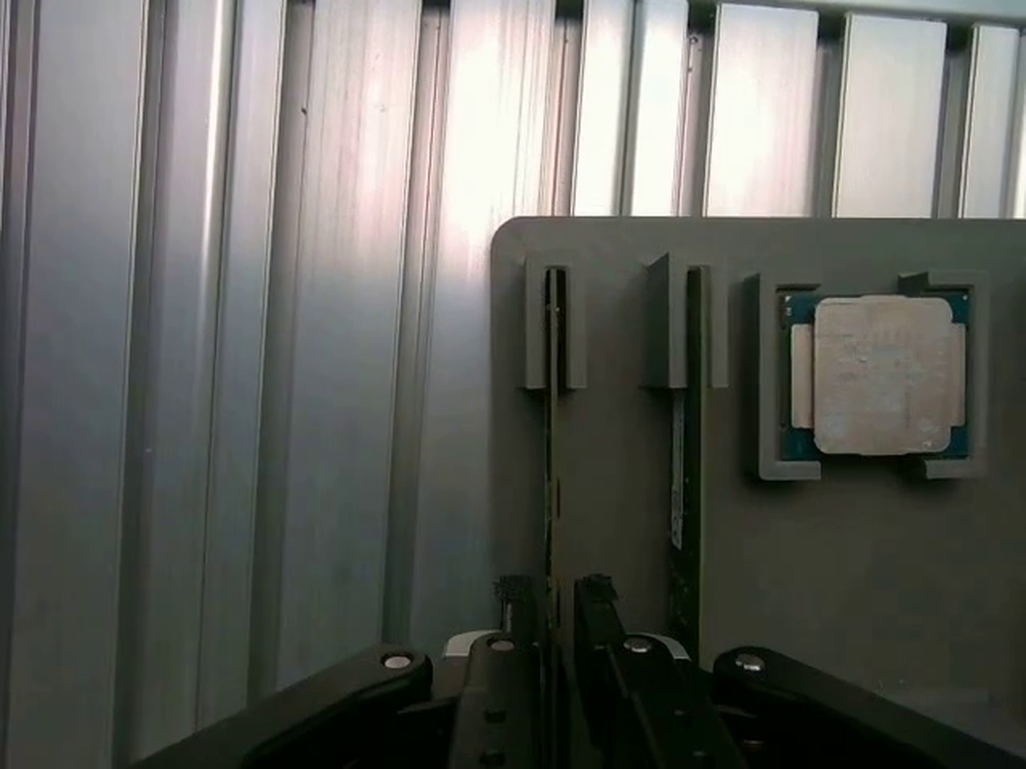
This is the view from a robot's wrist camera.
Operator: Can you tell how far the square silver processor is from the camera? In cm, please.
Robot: 16.9
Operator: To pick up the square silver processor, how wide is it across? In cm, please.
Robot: 4.3
